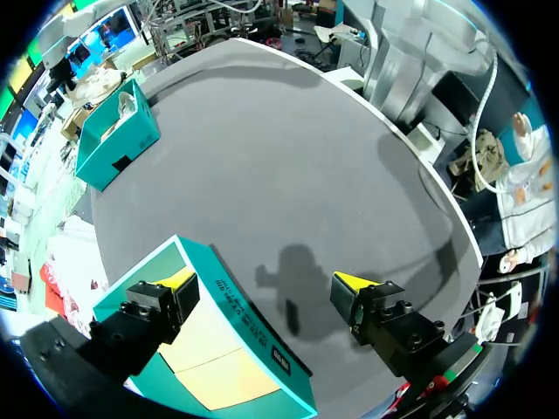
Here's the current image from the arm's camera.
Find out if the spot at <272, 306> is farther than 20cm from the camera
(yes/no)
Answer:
yes
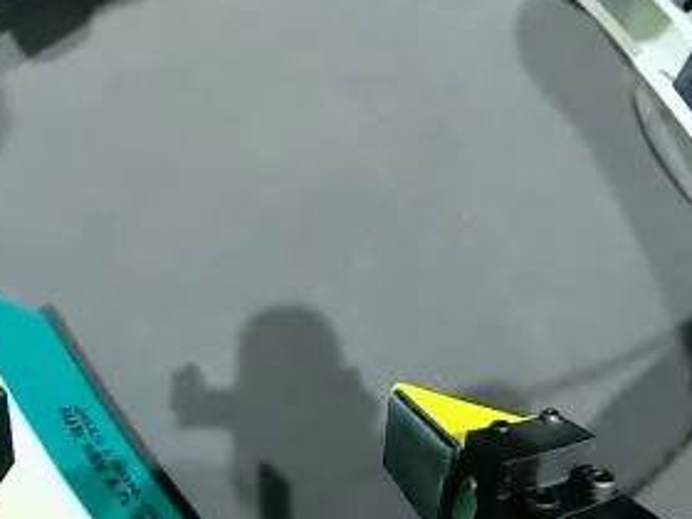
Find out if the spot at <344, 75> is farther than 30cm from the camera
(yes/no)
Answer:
yes
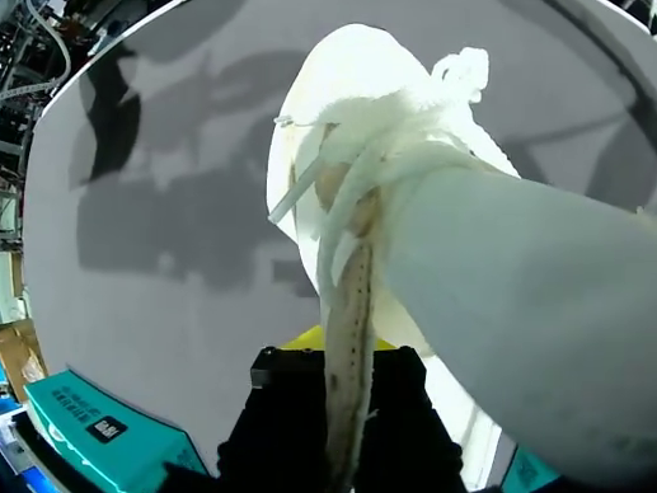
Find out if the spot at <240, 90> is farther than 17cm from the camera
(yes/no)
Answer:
yes
